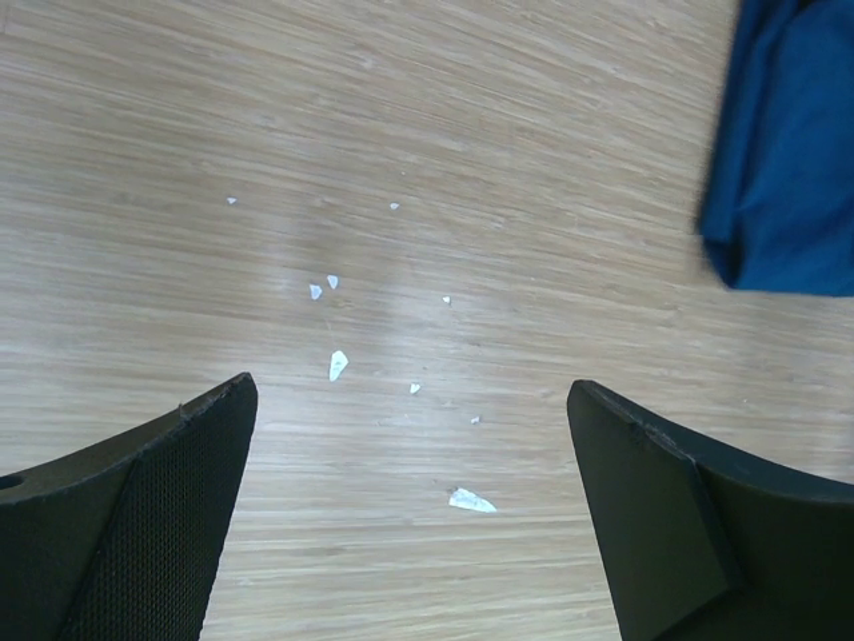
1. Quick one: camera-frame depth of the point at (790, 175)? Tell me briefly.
Maybe 35.9 cm.
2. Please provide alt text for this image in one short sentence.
Small pale fragments lie scattered on a wooden surface between two dark gripper fingers, with blue fabric at the upper right.
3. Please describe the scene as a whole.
The camera looks down at a light brown surface with a wood grain, on which several small, pale, irregular fragments are scattered. Two dark gripper fingers extend into view from the lower left and lower right corners. A piece of blue material, apparently folded cloth, is partly visible at the upper right.
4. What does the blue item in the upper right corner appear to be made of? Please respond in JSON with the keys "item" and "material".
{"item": "blue item in the upper right corner", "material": "fabric"}
